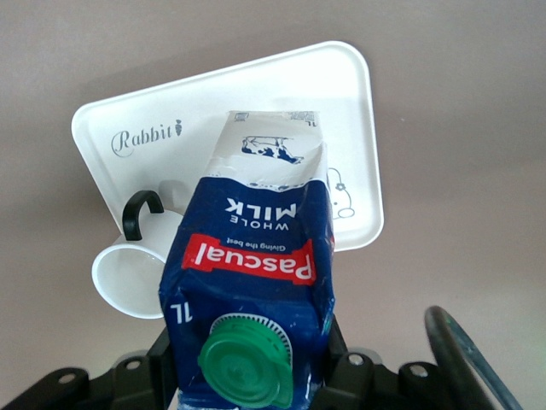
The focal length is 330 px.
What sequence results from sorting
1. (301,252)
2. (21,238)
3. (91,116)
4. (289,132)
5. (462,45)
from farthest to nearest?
(21,238), (91,116), (462,45), (289,132), (301,252)

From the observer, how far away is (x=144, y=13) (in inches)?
11.73

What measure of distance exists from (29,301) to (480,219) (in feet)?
2.012

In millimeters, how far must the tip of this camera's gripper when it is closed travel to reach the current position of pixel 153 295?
242

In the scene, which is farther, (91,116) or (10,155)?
(10,155)

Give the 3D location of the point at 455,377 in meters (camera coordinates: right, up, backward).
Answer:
(0.049, -0.046, -0.089)

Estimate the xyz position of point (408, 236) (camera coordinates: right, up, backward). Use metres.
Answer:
(0.154, -0.034, -0.381)

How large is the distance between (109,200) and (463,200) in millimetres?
398

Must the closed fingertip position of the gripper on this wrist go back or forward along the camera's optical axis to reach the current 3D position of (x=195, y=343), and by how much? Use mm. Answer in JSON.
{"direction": "back", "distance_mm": 41}

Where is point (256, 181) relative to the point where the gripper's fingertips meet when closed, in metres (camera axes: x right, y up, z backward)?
(0.001, 0.073, -0.014)

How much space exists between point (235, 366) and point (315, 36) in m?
0.281

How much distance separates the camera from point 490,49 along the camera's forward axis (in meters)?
0.288

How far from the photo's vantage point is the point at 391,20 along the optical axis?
0.285 m

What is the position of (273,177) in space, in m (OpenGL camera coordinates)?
(-0.001, 0.016, -0.184)

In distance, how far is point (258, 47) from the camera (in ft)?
0.994

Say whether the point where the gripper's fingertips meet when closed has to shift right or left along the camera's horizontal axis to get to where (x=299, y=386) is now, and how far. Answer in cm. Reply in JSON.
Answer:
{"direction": "right", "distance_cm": 2.0}

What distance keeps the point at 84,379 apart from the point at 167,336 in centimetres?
3.3

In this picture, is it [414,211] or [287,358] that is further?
[414,211]

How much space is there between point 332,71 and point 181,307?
26.0 centimetres

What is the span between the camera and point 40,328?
0.506 m

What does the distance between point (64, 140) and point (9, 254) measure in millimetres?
205

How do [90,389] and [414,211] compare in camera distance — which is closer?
[90,389]

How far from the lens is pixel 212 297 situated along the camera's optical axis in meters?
0.117

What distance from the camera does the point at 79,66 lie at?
324 millimetres

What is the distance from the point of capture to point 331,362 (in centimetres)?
11.7

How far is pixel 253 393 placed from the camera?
0.116 meters

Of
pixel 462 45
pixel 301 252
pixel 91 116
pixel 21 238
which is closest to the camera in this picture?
pixel 301 252
